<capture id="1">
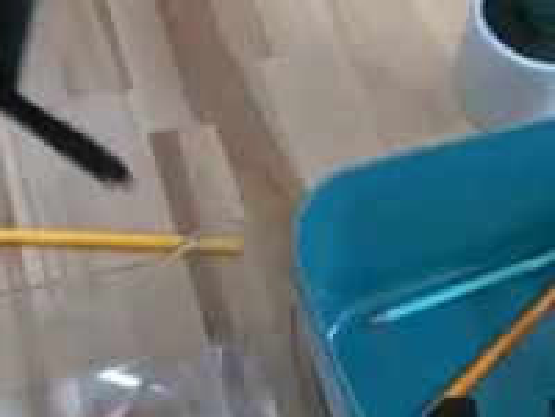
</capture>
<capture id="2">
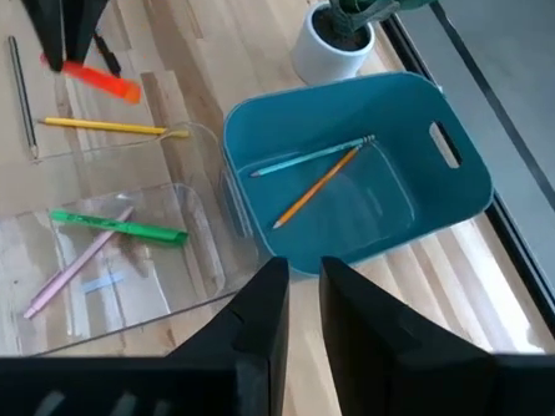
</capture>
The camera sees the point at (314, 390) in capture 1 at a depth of 20.3 in.
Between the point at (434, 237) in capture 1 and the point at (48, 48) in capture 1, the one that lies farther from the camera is the point at (48, 48) in capture 1.
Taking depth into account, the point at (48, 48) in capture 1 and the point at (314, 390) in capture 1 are 12.2 in apart.
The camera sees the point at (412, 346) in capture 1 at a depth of 21.0 in.
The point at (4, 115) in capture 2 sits 17.5 in from the camera.
